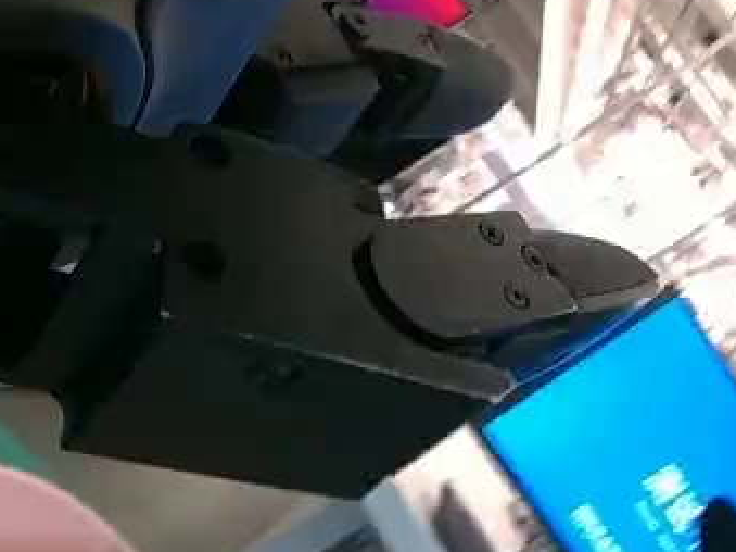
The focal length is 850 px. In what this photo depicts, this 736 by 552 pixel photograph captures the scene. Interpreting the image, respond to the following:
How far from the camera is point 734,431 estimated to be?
3.559ft

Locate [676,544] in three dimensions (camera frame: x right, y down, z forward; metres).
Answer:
(0.392, 0.339, 1.100)

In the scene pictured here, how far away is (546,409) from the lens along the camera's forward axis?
1056mm

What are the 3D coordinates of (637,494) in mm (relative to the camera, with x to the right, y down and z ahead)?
(338, 273, 1085)

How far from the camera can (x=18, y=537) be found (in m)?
0.320

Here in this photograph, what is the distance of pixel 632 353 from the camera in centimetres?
105.5

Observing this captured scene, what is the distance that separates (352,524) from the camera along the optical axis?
1.106 meters

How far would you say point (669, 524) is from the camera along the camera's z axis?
1.096 metres

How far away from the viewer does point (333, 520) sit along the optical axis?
3.679ft

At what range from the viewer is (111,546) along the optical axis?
1.113ft

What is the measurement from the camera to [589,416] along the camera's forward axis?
41.81 inches
